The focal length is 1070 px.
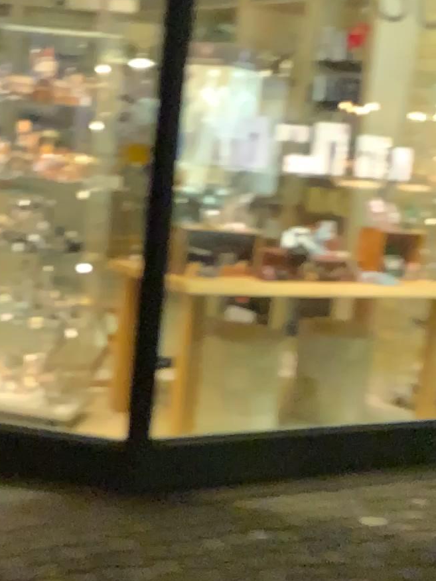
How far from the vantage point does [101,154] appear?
16.0 ft

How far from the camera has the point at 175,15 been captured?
371cm

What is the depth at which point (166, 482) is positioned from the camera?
4024mm

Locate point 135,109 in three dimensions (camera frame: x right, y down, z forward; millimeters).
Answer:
(-381, -837, 4939)

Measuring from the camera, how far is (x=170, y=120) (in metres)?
3.82

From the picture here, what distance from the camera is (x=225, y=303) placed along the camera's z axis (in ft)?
15.8

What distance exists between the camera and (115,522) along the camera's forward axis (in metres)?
3.62

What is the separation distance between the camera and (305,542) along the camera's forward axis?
144 inches

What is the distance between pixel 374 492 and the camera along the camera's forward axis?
4.24 m

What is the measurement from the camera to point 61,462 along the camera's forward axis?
4.01m
